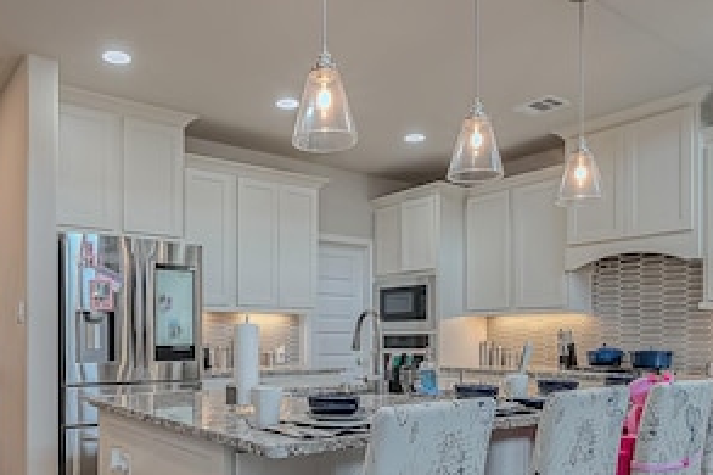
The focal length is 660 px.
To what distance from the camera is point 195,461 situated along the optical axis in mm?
1865

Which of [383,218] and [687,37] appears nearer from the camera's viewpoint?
[687,37]

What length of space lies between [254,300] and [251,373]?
285 centimetres

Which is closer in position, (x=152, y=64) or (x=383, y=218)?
(x=152, y=64)

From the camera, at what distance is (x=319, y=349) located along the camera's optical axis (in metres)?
6.01

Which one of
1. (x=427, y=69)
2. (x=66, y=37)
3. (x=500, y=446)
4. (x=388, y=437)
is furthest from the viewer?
(x=427, y=69)

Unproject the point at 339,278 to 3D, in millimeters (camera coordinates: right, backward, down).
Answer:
(-192, -6370, 429)

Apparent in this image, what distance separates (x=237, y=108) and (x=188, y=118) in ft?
1.19

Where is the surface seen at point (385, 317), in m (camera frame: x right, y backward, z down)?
(0.25, -6.31, 0.79)

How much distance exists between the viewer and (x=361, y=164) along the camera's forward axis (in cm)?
635

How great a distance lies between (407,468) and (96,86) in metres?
3.53

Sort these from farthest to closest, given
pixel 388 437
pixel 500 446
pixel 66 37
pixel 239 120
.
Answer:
pixel 239 120 → pixel 66 37 → pixel 500 446 → pixel 388 437

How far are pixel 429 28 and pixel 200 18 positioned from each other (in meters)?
1.16

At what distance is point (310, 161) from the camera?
631 centimetres

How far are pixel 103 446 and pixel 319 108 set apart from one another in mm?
1529

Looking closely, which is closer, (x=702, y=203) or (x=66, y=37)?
(x=66, y=37)

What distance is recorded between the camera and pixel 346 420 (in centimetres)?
202

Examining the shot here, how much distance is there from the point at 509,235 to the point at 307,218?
169 centimetres

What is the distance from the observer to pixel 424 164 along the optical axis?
21.0ft

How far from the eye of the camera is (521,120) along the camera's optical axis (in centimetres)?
521

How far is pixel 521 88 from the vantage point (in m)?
4.55

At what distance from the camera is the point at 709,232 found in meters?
4.56

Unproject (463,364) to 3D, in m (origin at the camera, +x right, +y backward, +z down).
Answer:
(0.95, -6.08, 1.19)
